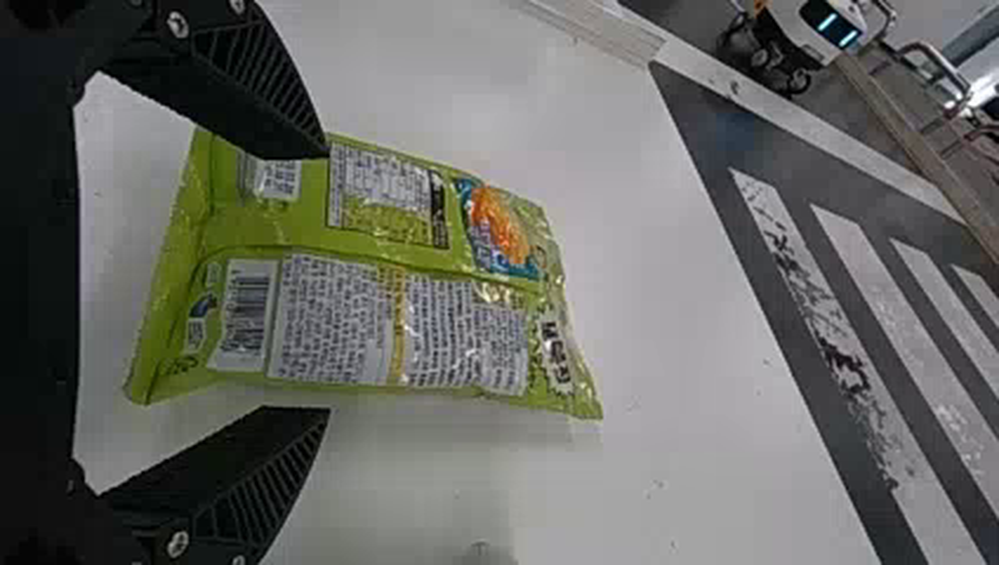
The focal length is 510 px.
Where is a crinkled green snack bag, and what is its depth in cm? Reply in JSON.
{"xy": [359, 271], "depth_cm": 24.2}
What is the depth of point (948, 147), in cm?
567.3
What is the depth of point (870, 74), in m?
6.290
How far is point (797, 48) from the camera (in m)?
3.953
